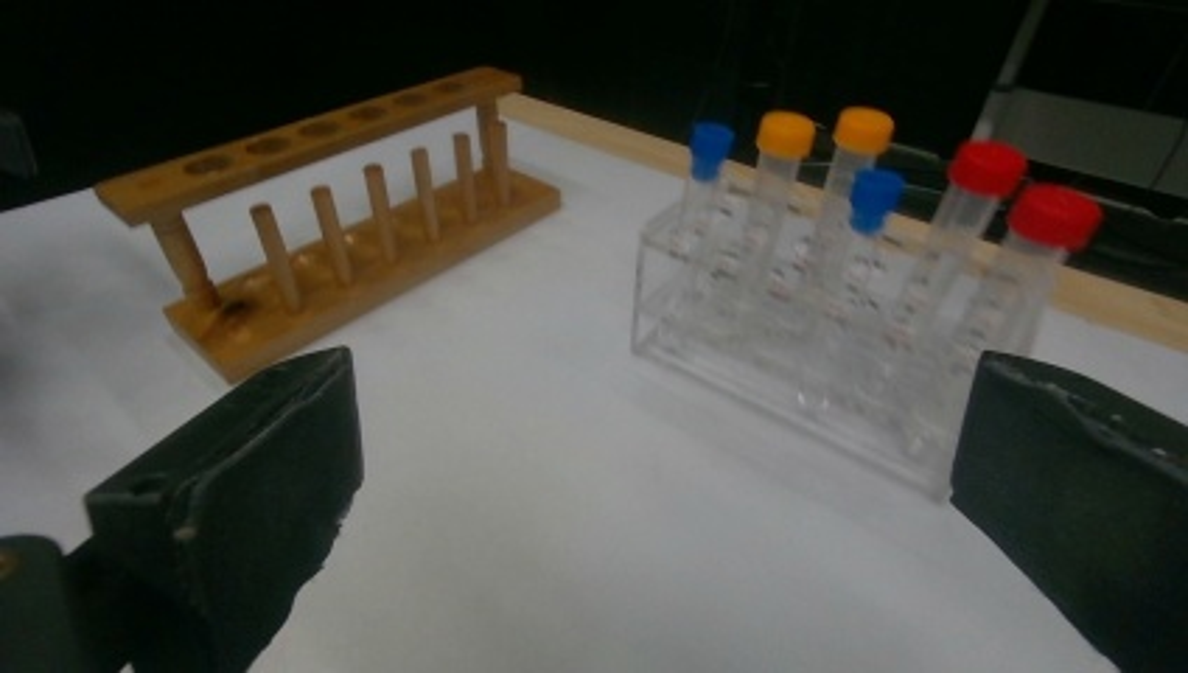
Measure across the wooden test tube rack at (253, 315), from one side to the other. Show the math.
True span: about 19.2 cm
Edge pixels: (179, 278), (508, 166)
Apparent span = sqrt((508 - 179)^2 + (278 - 166)^2) = 348 px
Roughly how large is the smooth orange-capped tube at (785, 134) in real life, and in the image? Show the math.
True span: about 2.0 cm
Edge pixels: (761, 130), (811, 140)
Apparent span = sqrt((811 - 761)^2 + (140 - 130)^2) = 51 px
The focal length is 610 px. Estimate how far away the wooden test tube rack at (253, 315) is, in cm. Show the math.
Depth = focal length * true span / apparent span = 610 * 19.2 / 348 = 33.7 cm
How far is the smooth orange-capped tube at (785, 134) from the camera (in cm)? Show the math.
Depth = focal length * true span / apparent span = 610 * 2.0 / 51 = 23.9 cm
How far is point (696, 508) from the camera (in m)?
0.245
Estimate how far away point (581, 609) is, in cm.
21.2
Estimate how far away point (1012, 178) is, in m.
0.201
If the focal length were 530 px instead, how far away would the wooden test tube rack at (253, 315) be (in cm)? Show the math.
Depth = focal length * true span / apparent span = 530 * 19.2 / 348 = 29.2 cm
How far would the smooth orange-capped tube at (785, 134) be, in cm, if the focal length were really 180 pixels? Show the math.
Depth = focal length * true span / apparent span = 180 * 2.0 / 51 = 7.1 cm
